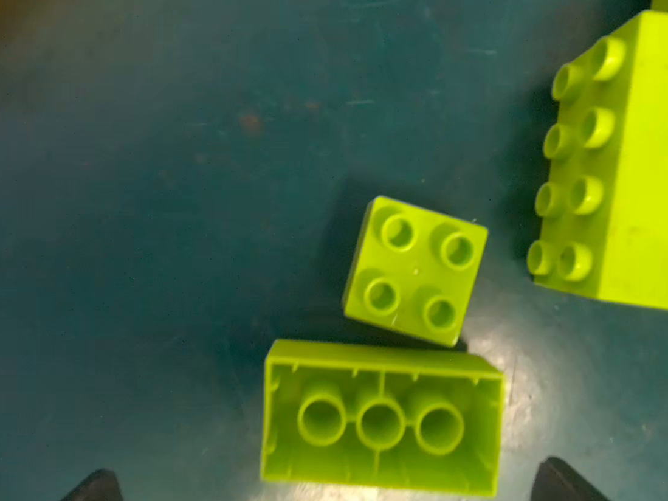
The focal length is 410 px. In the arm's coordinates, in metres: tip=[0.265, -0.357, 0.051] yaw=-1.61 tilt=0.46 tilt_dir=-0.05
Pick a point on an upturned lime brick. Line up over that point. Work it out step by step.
Upturned lime brick: at (382, 422)
Going straight down, the gripper lands at: (323, 427)
Error right in the image ≈ 0.016 m
Error up in the image ≈ -0.001 m
Image right, in the arm's axes = (cos(yaw), sin(yaw)) = (cos(-1.61), sin(-1.61)) = (-0.039, -0.999)
Image up, in the arm's axes = (-sin(yaw), cos(yaw)) = (0.999, -0.039)
Move = error right · image right + error up · image up = 0.016 · (-0.039, -0.999) + (-0.001) · (0.999, -0.039) = (-0.002, -0.016) m
Target = tip + move = (0.265, -0.357) + (-0.002, -0.016) = (0.263, -0.373) m
Distance to move = √((-0.002)² + (-0.016)²) = 0.016 m
Lined up to begin with (within 0.02 m)? 0.016 < 0.02, so yes
